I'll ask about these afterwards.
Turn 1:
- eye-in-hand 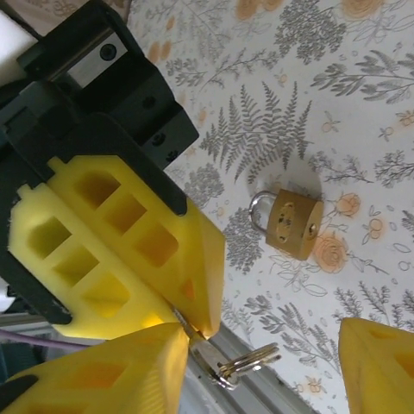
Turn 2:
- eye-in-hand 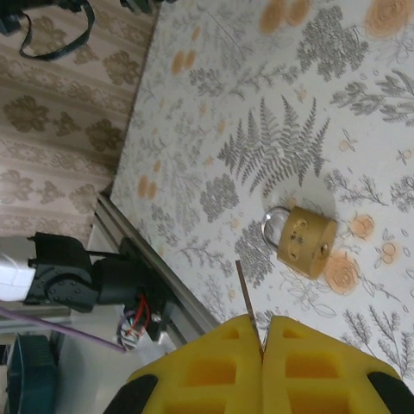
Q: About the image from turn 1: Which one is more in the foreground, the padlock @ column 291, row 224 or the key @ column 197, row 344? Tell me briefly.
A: The key is closest.
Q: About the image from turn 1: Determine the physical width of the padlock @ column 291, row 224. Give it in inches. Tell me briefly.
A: Around 1.8 inches, I'd say.
